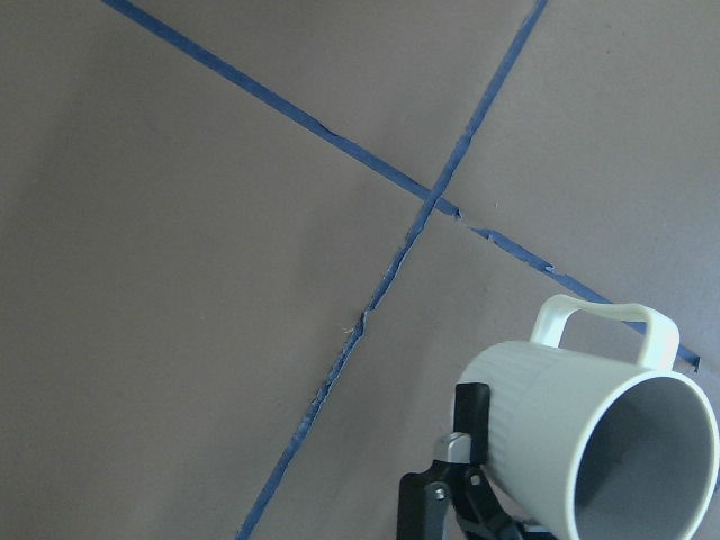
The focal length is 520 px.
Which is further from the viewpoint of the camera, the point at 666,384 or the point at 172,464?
the point at 172,464

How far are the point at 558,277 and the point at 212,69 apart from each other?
326 millimetres

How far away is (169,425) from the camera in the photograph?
0.399 metres

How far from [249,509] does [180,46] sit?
35.6 centimetres

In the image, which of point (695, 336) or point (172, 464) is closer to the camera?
point (172, 464)

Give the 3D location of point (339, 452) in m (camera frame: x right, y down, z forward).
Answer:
(-0.017, 0.147, 0.428)

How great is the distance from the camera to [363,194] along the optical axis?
16.22 inches

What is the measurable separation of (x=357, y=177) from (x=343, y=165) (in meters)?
0.014

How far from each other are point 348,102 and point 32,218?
0.243 metres

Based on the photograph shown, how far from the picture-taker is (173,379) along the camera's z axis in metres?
0.397

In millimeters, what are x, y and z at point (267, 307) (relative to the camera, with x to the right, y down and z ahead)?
(-72, 27, 406)

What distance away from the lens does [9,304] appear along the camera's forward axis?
370 mm

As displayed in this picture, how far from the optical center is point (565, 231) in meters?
0.449

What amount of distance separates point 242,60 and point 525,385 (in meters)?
0.303

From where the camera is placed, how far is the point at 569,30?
43.2cm

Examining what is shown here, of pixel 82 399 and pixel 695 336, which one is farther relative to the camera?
pixel 695 336

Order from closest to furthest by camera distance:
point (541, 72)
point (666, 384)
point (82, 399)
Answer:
point (666, 384) < point (82, 399) < point (541, 72)

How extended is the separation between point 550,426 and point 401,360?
0.753ft

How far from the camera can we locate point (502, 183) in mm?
434

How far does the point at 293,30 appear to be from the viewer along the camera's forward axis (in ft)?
1.278

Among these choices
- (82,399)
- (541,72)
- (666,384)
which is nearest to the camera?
(666,384)

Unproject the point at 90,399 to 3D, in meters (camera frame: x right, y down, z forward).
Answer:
(-0.200, 0.094, 0.387)

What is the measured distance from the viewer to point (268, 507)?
0.421m
